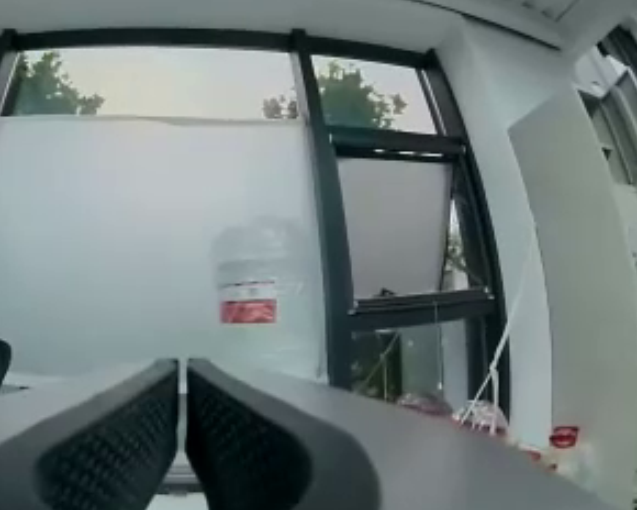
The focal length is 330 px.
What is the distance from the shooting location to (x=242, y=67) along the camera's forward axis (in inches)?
62.15

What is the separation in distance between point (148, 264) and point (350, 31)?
1719 millimetres

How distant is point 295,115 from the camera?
5.339 ft

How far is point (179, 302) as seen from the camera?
4.125 ft

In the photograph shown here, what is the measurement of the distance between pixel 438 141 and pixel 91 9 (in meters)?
2.01

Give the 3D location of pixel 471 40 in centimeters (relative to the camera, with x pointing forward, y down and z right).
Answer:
(178.2, -115.4, 97.9)

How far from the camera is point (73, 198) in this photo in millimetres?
1123

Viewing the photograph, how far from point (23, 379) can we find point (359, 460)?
1.52 m

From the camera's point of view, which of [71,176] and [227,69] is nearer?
[71,176]

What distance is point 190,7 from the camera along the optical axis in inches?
52.89

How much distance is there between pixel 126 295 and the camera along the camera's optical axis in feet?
3.86

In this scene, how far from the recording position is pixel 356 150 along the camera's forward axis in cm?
167.2

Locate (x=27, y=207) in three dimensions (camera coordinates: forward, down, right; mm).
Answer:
(1031, -162, -1209)

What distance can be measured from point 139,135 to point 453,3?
1957 mm

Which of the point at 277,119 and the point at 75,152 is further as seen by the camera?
the point at 277,119

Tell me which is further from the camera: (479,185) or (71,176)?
(479,185)

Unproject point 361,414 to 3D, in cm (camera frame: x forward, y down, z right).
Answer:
(8.1, 3.7, 1.2)

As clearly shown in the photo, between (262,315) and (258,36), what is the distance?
159.5 centimetres

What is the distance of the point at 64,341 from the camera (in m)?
1.05

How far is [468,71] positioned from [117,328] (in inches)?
87.70

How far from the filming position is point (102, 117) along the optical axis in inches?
47.97
